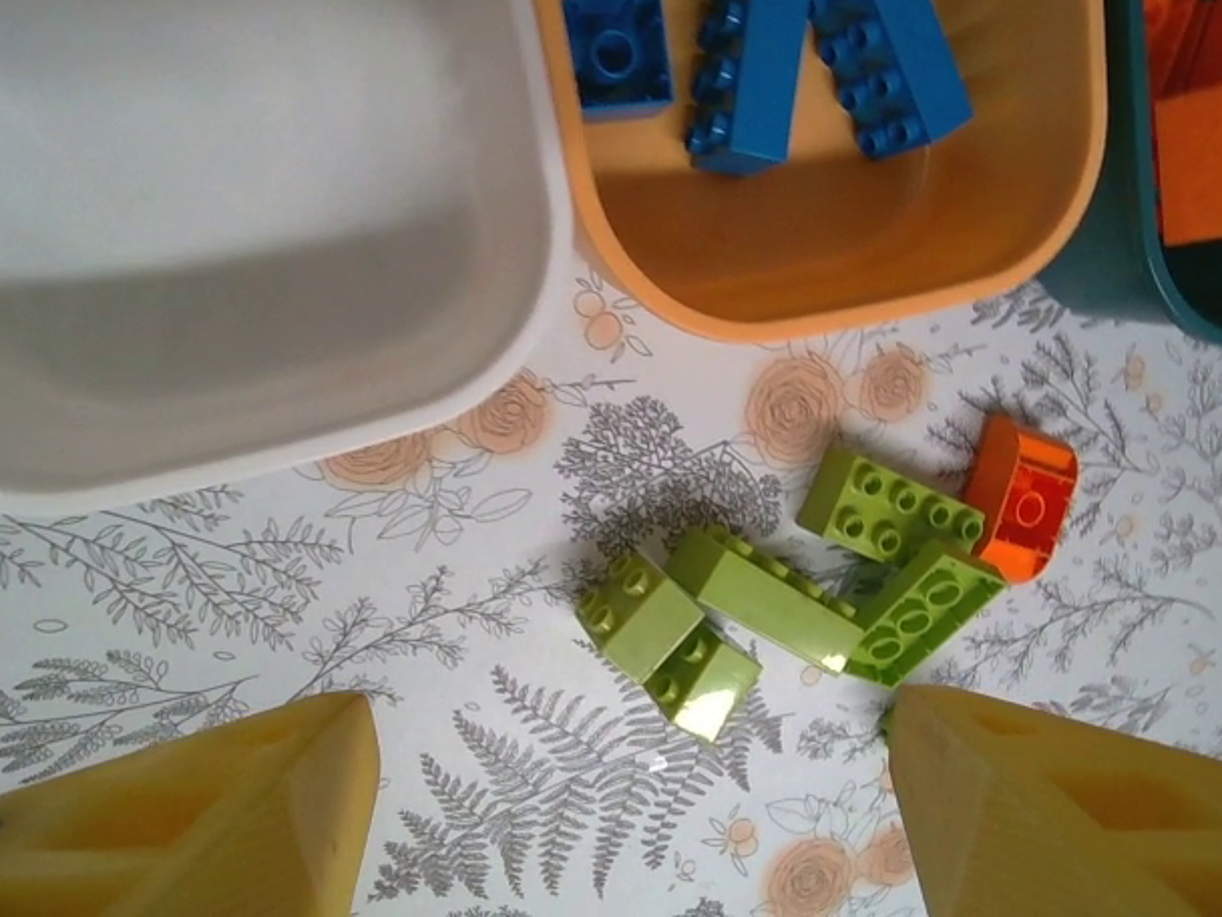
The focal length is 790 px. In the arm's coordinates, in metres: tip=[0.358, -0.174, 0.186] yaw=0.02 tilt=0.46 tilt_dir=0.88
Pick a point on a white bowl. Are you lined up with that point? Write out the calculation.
White bowl: at (272, 216)
Going straight down, the gripper lands at: (469, 493)
Gap right in the image ~ -0.054 m
Gap up in the image ~ 0.086 m
Image right, in the arm's axes = (cos(yaw), sin(yaw)) = (cos(0.02), sin(0.02)) = (1.000, 0.020)
Image up, in the arm's axes = (-sin(yaw), cos(yaw)) = (-0.020, 1.000)
Move = gap right * image right + gap up * image up = -0.054 * (1.000, 0.020) + 0.086 * (-0.020, 1.000) = (-0.056, 0.085) m
New position = tip + move = (0.358, -0.174) + (-0.056, 0.085) = (0.302, -0.089) m
Distance to move = sqrt((-0.056)**2 + 0.085**2) = 0.102 m
Lined up (within 0.02 m)? 0.102 >= 0.02, so no
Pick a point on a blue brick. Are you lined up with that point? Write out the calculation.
Blue brick: at (883, 45)
Going straight down, the gripper lands at: (469, 493)
Gap right in the image ~ 0.127 m
Gap up in the image ~ 0.138 m
Image right, in the arm's axes = (cos(yaw), sin(yaw)) = (cos(0.02), sin(0.02)) = (1.000, 0.020)
Image up, in the arm's axes = (-sin(yaw), cos(yaw)) = (-0.020, 1.000)
Move = gap right * image right + gap up * image up = 0.127 * (1.000, 0.020) + 0.138 * (-0.020, 1.000) = (0.124, 0.141) m
New position = tip + move = (0.358, -0.174) + (0.124, 0.141) = (0.482, -0.033) m
Distance to move = sqrt(0.124**2 + 0.141**2) = 0.188 m
Lined up (within 0.02 m)? 0.188 >= 0.02, so no
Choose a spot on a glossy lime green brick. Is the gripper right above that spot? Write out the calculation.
Glossy lime green brick: at (736, 582)
Going straight down, the gripper lands at: (469, 493)
Gap right in the image ~ 0.080 m
Gap up in the image ~ -0.030 m
Image right, in the arm's axes = (cos(yaw), sin(yaw)) = (cos(0.02), sin(0.02)) = (1.000, 0.020)
Image up, in the arm's axes = (-sin(yaw), cos(yaw)) = (-0.020, 1.000)
Move = gap right * image right + gap up * image up = 0.080 * (1.000, 0.020) + (-0.030) * (-0.020, 1.000) = (0.081, -0.028) m
New position = tip + move = (0.358, -0.174) + (0.081, -0.028) = (0.439, -0.202) m
Distance to move = sqrt(0.081**2 + (-0.028)**2) = 0.086 m
Lined up (within 0.02 m)? 0.086 >= 0.02, so no
